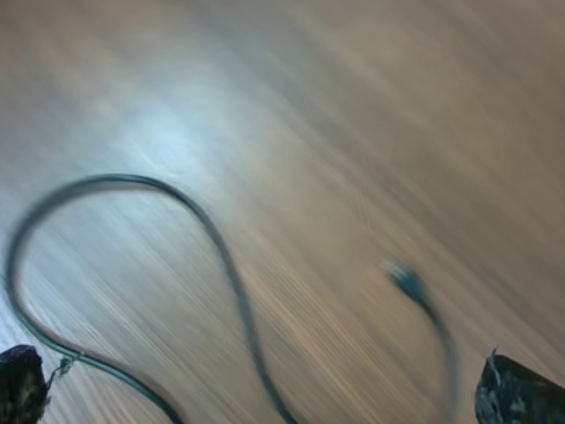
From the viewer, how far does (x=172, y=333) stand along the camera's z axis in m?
0.334

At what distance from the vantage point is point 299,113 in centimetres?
36.5

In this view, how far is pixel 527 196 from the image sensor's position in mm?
369

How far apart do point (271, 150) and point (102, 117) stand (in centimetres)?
13.5

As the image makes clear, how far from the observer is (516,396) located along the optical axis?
0.274 ft

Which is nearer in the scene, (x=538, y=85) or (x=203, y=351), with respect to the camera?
(x=203, y=351)

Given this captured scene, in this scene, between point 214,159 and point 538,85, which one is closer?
point 214,159

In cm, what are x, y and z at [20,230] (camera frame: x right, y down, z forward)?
(-19.7, 1.4, 33.6)

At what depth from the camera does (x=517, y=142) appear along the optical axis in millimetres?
375

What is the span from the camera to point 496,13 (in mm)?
390

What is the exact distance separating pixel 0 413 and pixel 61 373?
28.1 cm

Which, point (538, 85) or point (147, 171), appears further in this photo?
point (538, 85)

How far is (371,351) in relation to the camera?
342 millimetres

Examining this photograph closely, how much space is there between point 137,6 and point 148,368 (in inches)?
11.23

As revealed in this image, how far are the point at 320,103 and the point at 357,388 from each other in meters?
0.220

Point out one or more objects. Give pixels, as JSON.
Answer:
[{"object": "wavy strand", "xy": [237, 297]}]

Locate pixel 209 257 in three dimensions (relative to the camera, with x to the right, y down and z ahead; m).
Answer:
(-0.055, 0.034, 0.344)

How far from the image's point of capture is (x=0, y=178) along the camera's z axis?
34.1cm
